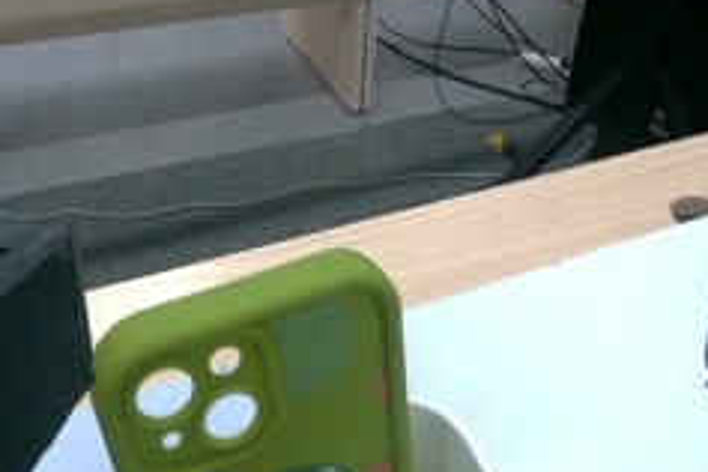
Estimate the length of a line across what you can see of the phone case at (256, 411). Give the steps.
Real size ~ 7.7 cm
Endpoints: (99, 423), (405, 401)
Size in the image = sqrt((405 - 99)**2 + (423 - 401)**2) = 307 px
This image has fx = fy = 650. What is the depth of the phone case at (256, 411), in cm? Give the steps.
Distance = focal length * real size / size in the image = 650 * 7.7 / 307 = 16.3 cm
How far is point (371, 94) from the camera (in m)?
1.809
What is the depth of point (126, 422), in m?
0.144
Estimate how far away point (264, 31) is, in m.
2.213
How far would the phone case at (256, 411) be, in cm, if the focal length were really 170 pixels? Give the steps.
Distance = focal length * real size / size in the image = 170 * 7.7 / 307 = 4.3 cm
